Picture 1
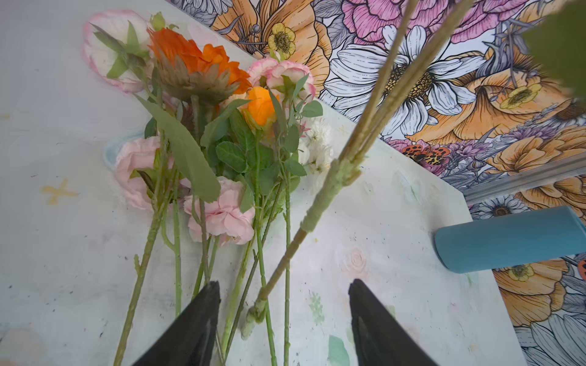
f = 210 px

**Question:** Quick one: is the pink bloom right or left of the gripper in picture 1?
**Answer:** left

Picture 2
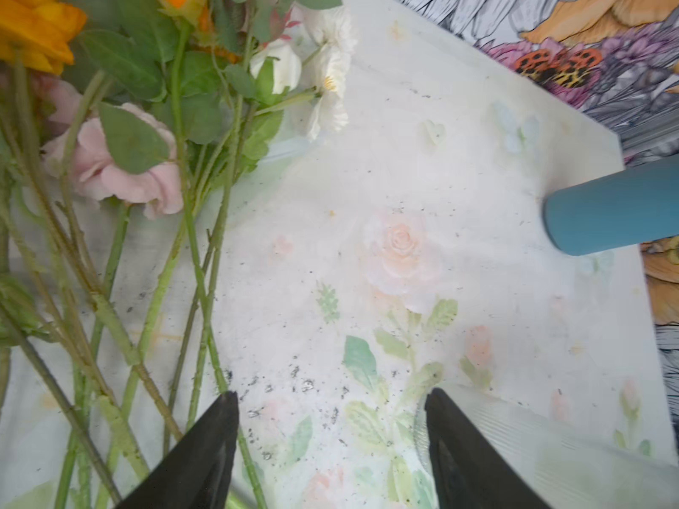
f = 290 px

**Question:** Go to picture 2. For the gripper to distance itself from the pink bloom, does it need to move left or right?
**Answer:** right

